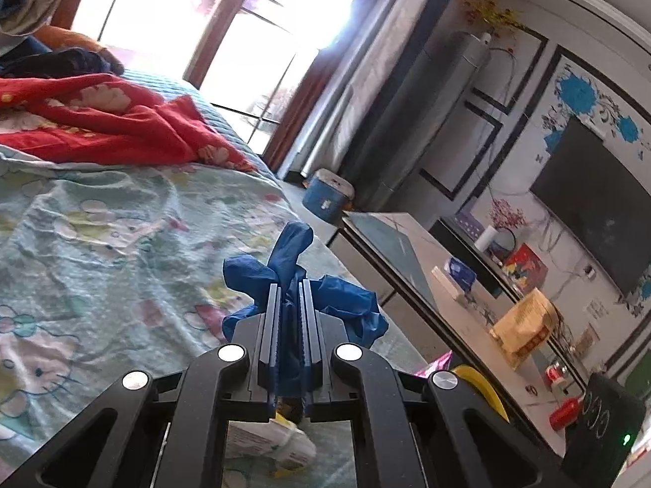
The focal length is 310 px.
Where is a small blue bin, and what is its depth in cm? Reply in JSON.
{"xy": [329, 193], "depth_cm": 193.2}
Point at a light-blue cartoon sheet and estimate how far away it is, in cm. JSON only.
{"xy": [35, 281], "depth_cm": 19.6}
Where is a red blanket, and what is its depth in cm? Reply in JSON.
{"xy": [101, 119], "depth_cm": 38.2}
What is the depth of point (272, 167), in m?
2.27
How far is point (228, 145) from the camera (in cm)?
53.7
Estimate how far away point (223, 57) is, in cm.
155.5
